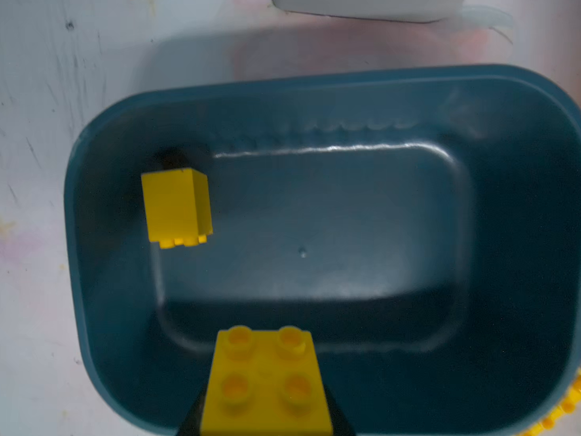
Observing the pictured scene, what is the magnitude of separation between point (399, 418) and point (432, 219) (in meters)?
0.12

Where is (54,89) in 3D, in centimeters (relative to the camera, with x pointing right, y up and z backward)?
(-17.0, 8.6, -18.0)

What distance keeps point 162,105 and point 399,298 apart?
0.19 m

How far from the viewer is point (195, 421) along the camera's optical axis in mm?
68

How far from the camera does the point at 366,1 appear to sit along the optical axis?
0.17m

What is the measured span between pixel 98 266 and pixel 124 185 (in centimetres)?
4.9

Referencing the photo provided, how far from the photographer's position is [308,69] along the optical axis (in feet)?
0.61

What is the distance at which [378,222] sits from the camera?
7.56 inches

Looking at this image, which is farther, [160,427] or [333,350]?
[333,350]

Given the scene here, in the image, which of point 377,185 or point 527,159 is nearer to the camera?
point 527,159

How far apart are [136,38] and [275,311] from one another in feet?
0.67

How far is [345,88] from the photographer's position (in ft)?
0.41

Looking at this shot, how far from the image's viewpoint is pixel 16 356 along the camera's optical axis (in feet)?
0.62

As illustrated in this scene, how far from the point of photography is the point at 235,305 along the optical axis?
190mm

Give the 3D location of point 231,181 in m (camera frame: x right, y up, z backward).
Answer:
(-0.042, 0.023, -0.185)

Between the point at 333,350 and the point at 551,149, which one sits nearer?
the point at 551,149

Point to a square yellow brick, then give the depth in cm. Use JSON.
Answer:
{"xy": [265, 385], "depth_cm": 7.2}

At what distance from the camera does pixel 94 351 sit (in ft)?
0.42
